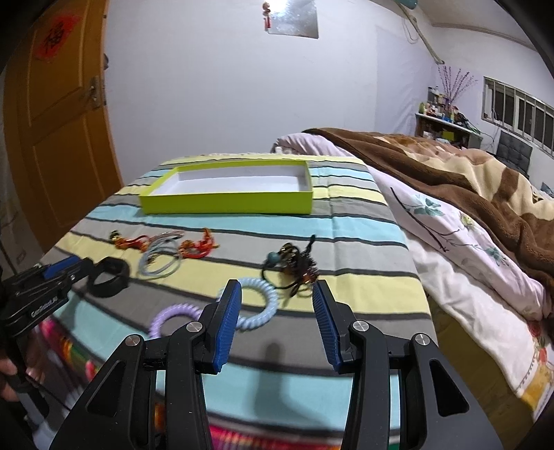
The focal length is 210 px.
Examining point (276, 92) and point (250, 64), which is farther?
point (276, 92)

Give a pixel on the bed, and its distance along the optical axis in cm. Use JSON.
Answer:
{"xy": [364, 222], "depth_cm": 26.9}

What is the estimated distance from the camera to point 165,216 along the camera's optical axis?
30.5 centimetres

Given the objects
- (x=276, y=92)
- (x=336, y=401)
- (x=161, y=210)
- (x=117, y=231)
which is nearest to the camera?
(x=336, y=401)

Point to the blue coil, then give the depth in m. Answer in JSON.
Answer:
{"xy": [258, 306], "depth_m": 0.175}

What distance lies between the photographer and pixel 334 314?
85mm

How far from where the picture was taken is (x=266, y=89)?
47.61 inches

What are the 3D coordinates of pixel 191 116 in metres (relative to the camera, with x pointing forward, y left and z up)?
(1.155, 0.545, 0.746)

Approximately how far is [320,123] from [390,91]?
0.886 meters

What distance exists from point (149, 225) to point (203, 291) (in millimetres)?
172

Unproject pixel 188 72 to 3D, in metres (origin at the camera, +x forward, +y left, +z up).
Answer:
(0.976, 0.547, 1.001)

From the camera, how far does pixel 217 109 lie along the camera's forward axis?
3.892 ft

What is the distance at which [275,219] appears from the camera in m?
0.285

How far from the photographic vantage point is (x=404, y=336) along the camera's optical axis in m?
0.136

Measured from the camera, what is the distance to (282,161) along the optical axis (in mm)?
400

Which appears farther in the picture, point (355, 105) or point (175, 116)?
point (355, 105)

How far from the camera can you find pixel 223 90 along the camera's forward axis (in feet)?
3.690

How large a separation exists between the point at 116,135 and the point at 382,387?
5.286 feet

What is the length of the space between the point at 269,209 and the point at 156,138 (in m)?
1.291
